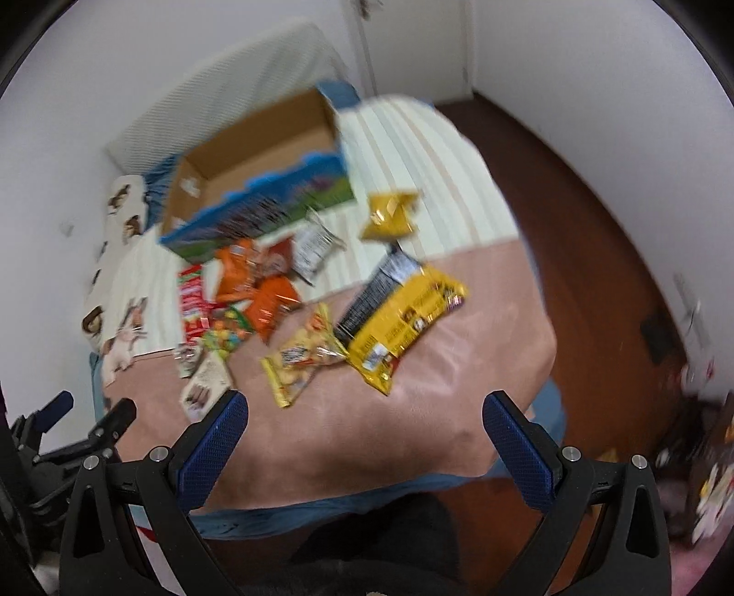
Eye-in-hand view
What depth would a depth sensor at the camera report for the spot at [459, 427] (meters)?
0.271 m

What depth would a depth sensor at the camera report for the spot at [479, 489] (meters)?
0.755 m

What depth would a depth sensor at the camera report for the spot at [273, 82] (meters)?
1.194 m

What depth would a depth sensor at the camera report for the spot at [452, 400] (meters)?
0.274 m

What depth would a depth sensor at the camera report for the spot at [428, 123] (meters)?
0.390 m

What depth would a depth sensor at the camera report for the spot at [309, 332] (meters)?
0.309 m

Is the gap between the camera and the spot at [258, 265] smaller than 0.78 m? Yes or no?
yes

